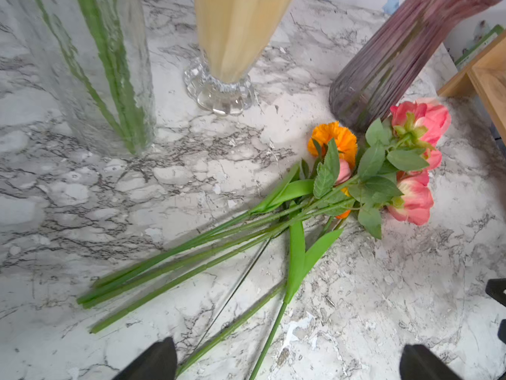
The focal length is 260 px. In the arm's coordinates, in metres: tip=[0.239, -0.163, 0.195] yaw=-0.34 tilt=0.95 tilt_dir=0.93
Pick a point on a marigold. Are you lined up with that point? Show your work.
Marigold: at (330, 130)
Where the gripper would land if it went straight down: (215, 342)
Gap right in the picture ≈ 0.120 m
Gap up in the picture ≈ 0.244 m
Picture right, in the arm's axes = (cos(yaw), sin(yaw)) = (cos(-0.34), sin(-0.34)) = (0.943, -0.333)
Picture up, in the arm's axes = (-sin(yaw), cos(yaw)) = (0.333, 0.943)
Move = gap right * picture right + gap up * picture up = 0.120 * (0.943, -0.333) + 0.244 * (0.333, 0.943) = (0.194, 0.190) m
Target = tip + move = (0.239, -0.163) + (0.194, 0.190) = (0.433, 0.027) m
Length of the move = sqrt(0.194^2 + 0.190^2) = 0.272 m
Lined up (within 0.02 m)? 0.272 >= 0.02, so no
